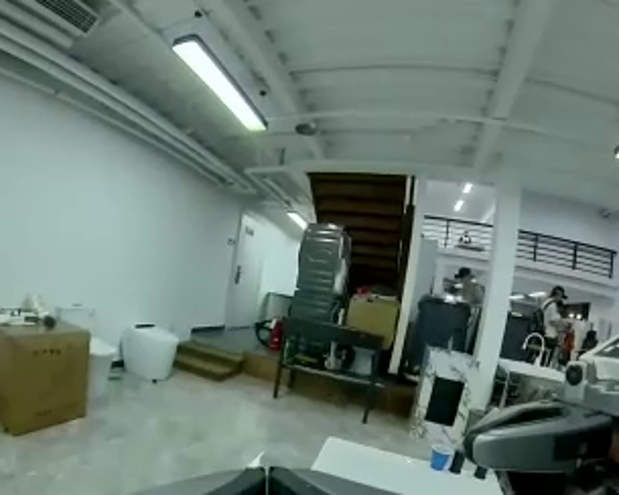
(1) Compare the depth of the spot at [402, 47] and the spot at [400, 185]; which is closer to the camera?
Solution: the spot at [402, 47]
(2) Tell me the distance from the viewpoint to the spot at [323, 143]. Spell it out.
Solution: three hundred sixty-seven centimetres
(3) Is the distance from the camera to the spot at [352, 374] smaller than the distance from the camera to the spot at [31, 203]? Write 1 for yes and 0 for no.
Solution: 0
